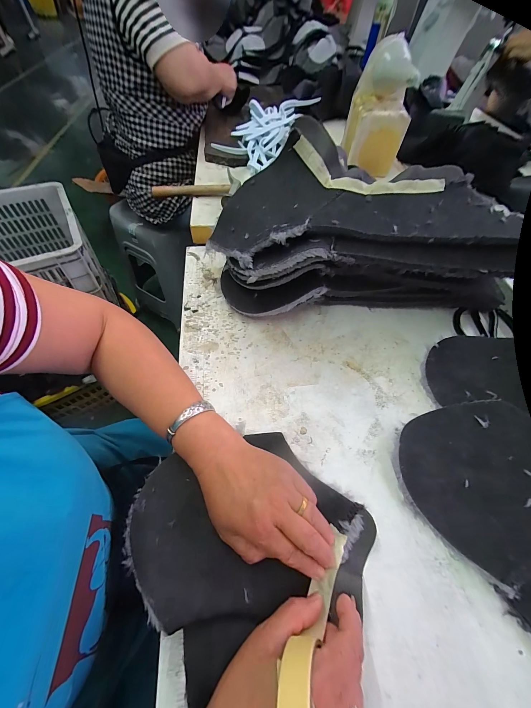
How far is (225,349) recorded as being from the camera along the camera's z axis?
401 mm

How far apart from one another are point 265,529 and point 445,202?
0.45 meters

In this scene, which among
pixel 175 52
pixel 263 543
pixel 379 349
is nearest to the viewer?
pixel 263 543

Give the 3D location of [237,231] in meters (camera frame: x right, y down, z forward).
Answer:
(-0.044, -0.189, 0.410)

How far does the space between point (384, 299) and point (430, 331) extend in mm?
90

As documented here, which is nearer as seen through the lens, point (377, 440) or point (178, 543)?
point (178, 543)

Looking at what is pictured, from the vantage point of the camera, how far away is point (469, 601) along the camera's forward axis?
0.835 feet

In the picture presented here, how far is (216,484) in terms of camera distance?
0.848ft

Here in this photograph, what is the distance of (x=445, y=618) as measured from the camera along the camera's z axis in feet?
0.81

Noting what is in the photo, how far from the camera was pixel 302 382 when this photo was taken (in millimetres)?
376

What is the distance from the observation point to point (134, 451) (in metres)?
0.44

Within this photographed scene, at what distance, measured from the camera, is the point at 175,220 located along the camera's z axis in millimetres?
913

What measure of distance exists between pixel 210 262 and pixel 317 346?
0.875 feet

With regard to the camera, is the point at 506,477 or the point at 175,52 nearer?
the point at 506,477

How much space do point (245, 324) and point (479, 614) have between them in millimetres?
417

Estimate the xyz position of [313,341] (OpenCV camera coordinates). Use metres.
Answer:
(0.075, -0.019, 0.412)

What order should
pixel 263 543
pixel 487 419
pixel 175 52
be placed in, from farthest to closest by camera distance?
pixel 175 52, pixel 487 419, pixel 263 543

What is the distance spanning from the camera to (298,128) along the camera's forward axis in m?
0.39

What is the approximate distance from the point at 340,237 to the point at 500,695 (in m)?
0.47

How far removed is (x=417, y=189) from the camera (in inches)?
14.91

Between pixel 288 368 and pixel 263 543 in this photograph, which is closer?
pixel 263 543

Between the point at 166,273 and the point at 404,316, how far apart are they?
2.902 ft

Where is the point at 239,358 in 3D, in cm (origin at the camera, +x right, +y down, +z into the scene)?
(-3.8, 0.7, 39.3)
